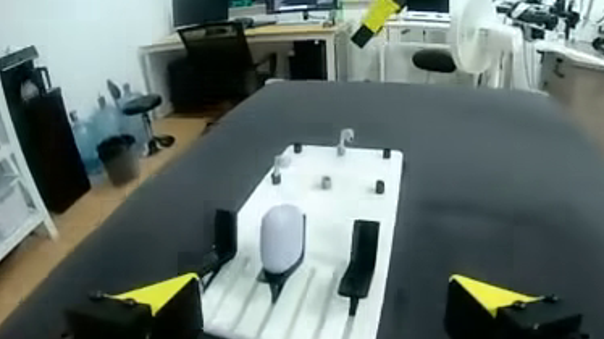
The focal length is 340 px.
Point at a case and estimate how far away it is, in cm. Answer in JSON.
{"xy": [283, 233], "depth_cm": 24.2}
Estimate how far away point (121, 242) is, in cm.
31.1
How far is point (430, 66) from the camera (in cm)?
196.8
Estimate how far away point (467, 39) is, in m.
1.154
